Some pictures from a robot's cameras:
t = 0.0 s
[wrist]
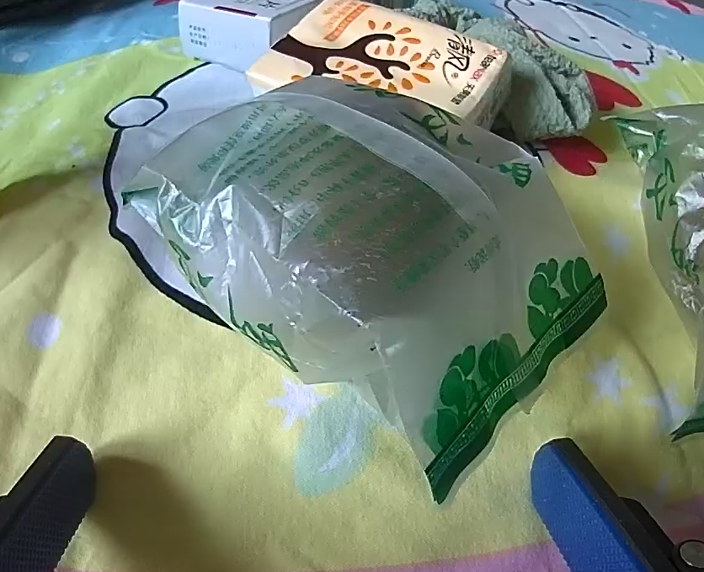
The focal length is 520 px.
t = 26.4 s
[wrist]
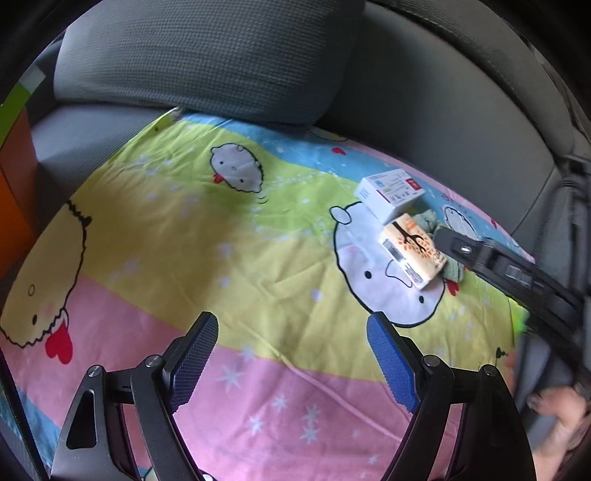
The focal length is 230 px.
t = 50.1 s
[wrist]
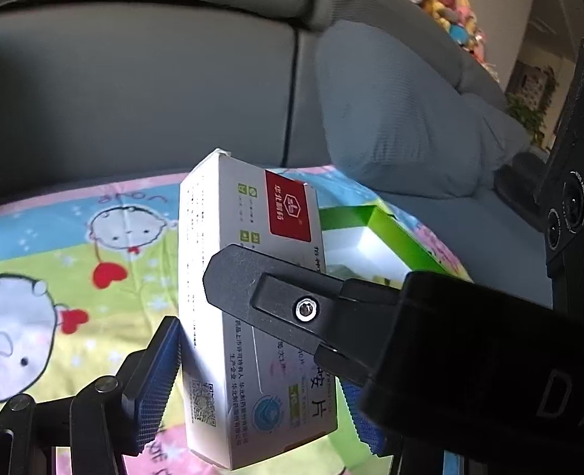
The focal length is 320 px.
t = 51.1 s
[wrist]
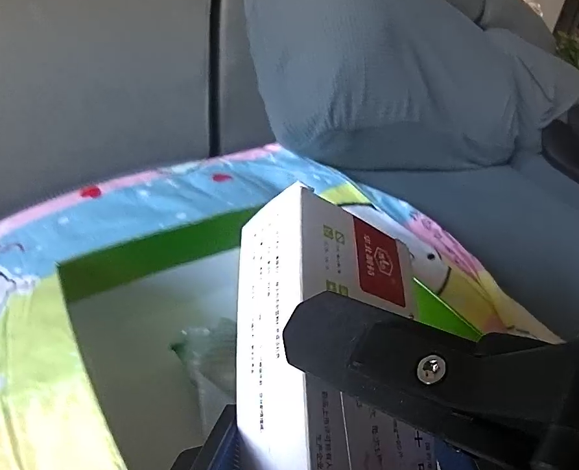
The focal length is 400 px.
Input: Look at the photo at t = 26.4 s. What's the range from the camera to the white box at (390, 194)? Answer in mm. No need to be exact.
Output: 240
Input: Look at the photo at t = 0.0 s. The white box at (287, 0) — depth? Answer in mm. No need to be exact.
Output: 184
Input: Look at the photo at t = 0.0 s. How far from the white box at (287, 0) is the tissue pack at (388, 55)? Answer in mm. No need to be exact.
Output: 66
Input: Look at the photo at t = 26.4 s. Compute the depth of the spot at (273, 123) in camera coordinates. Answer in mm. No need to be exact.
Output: 297
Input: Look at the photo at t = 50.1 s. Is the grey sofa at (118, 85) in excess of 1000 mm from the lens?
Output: No.
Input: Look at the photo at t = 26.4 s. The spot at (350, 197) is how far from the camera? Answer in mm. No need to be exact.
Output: 262
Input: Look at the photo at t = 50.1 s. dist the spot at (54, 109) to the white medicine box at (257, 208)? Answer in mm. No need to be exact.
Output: 498
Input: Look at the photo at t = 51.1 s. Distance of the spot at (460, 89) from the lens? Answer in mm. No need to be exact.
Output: 590
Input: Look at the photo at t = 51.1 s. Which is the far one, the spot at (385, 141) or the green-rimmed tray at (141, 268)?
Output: spot at (385, 141)
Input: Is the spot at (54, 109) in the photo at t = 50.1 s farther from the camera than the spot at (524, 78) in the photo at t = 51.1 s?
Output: No.
